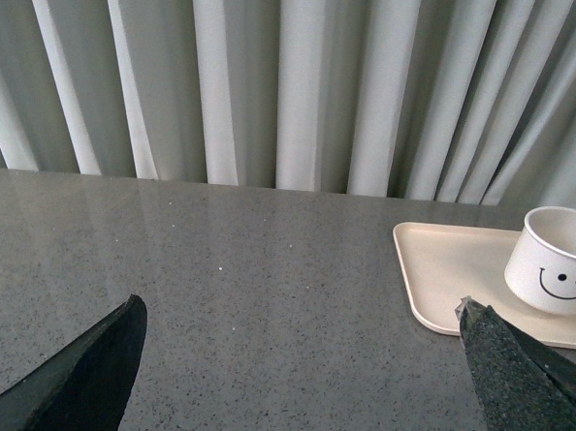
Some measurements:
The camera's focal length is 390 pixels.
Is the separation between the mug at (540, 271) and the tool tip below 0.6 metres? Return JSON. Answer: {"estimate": true}
